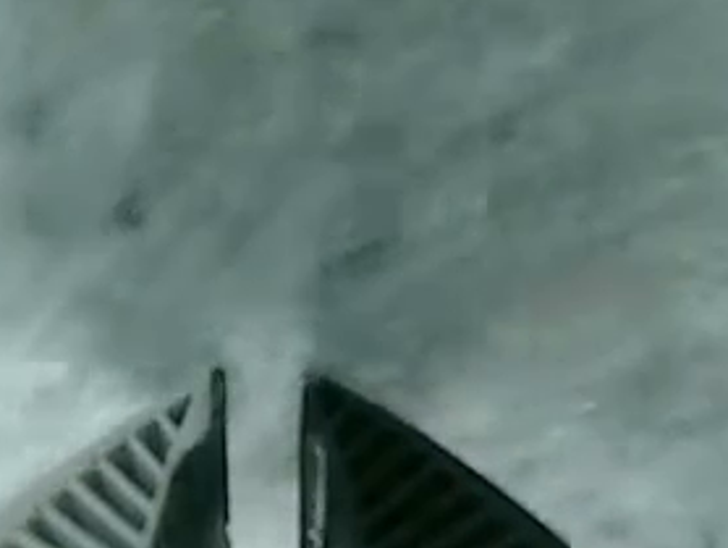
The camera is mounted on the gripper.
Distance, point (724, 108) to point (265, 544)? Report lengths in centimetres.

Approx. 5.9 cm

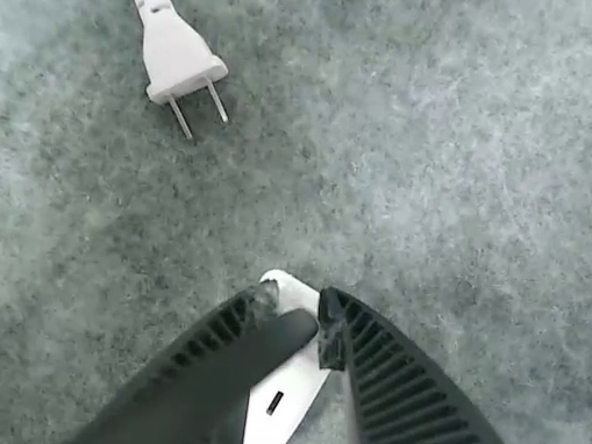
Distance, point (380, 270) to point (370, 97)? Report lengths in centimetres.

Approx. 5.6 cm

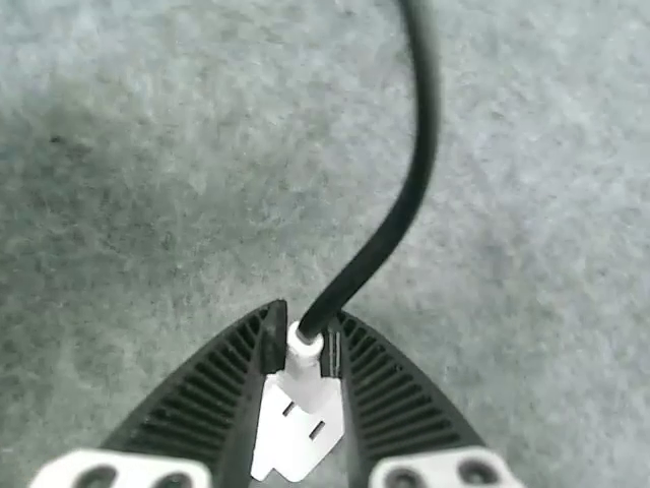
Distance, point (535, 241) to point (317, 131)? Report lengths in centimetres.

Approx. 11.6 cm

